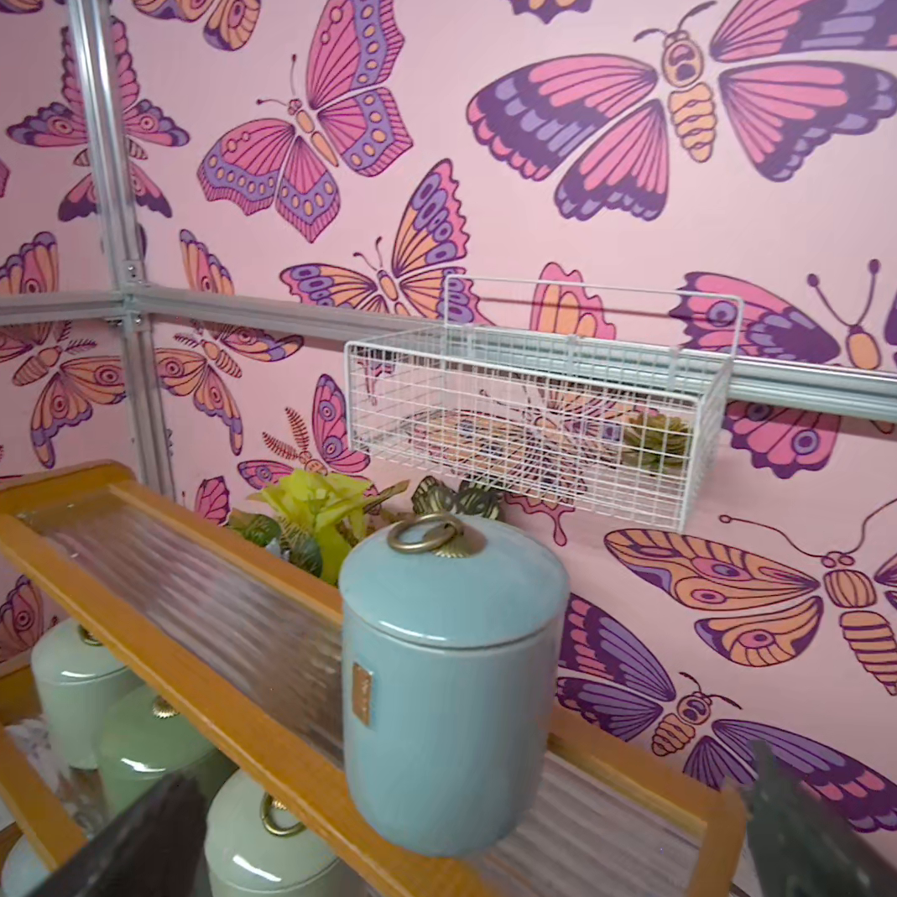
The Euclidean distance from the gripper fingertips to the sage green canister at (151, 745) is eleven inches.
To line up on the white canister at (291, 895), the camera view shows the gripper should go down.
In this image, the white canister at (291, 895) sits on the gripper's left.
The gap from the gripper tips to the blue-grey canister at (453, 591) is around three inches.
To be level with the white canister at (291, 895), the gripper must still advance three inches.
